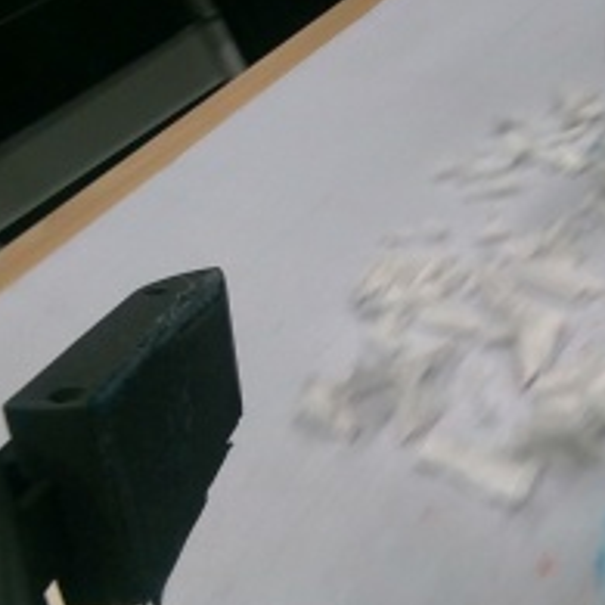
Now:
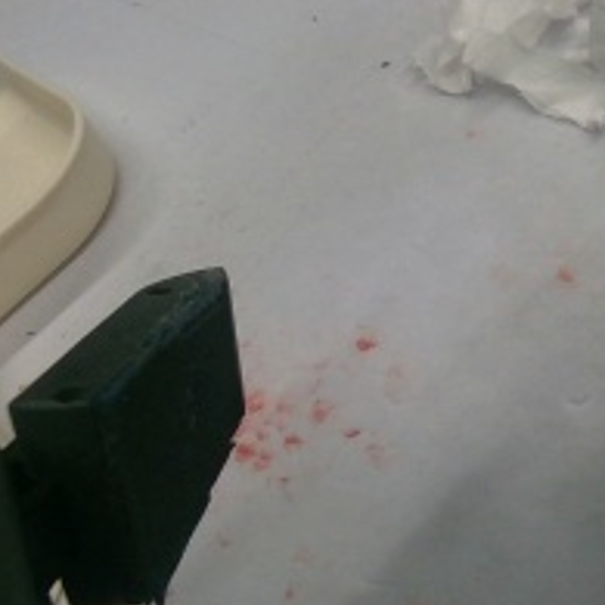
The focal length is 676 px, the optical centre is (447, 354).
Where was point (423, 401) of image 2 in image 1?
out of view
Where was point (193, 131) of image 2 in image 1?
hidden
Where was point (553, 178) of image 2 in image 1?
[493, 564]
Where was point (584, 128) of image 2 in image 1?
[517, 512]
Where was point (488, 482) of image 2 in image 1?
out of view
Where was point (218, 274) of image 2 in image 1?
on the gripper
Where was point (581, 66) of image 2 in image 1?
[512, 452]
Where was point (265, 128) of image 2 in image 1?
[257, 499]
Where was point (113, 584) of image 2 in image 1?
on the gripper
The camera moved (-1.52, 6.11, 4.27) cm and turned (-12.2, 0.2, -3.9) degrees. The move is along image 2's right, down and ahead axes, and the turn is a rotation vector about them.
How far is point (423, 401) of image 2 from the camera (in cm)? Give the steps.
Same point in image 1: out of view, so can't triangulate
Depth by eye ≈ 13.8 cm
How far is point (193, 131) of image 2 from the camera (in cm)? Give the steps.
Same point in image 1: hidden, so can't triangulate
Depth by eye ≈ 20.2 cm
